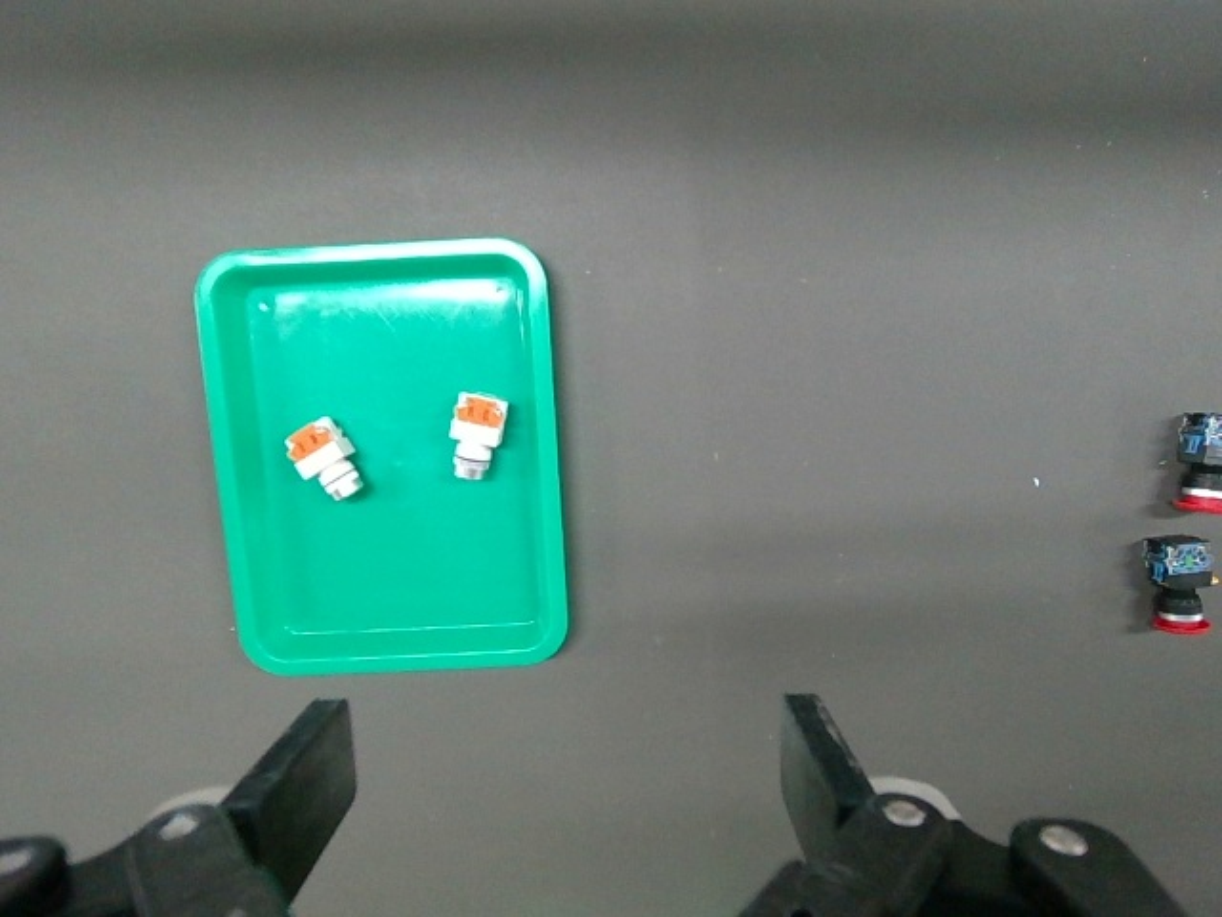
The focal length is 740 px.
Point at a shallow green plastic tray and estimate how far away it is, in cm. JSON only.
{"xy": [430, 572], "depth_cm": 60.9}
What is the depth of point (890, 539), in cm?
60.7
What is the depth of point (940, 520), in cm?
60.5
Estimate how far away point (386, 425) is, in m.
0.59
